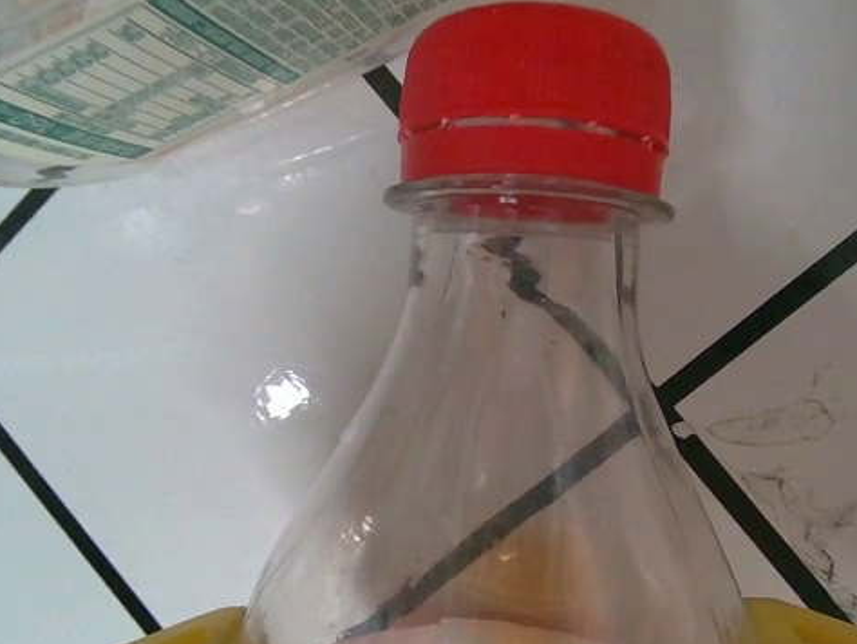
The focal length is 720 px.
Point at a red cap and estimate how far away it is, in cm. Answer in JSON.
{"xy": [499, 73], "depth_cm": 7.1}
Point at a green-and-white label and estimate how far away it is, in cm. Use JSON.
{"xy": [129, 85], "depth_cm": 8.6}
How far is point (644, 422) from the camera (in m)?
0.080
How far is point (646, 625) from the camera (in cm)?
6.8
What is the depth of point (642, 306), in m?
0.113
